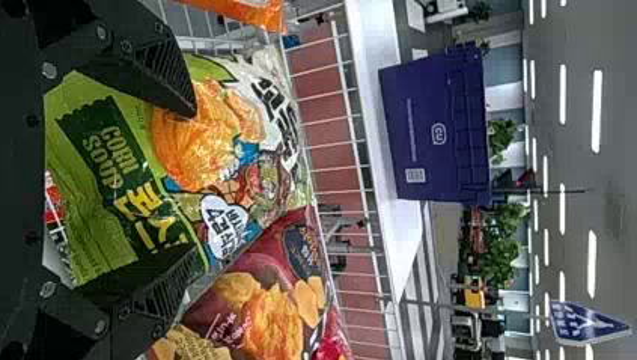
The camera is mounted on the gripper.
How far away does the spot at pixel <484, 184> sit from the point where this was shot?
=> 109.5 centimetres
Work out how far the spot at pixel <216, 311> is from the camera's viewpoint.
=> 22.7 centimetres
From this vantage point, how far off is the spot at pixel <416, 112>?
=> 112.2 centimetres
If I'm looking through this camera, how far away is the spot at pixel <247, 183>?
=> 23.7 centimetres
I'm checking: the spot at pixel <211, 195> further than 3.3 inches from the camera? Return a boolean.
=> true
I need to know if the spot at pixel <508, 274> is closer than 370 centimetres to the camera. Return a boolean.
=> false
